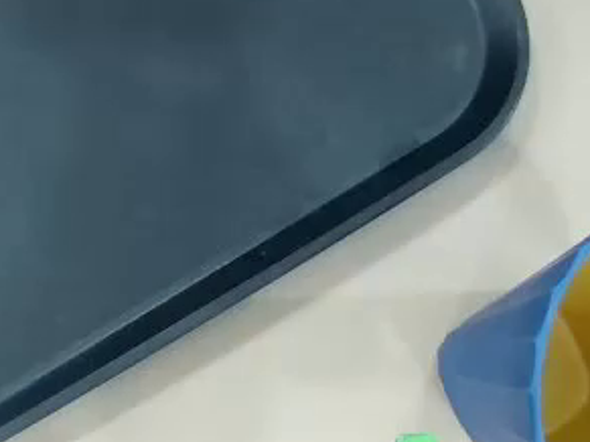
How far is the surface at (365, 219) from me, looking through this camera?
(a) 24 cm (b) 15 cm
a
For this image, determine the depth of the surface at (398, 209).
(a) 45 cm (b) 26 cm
b
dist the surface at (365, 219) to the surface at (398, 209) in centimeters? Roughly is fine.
2 cm
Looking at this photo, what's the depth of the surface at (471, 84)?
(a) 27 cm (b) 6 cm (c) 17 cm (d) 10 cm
a
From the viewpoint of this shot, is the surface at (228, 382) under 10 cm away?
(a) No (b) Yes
a
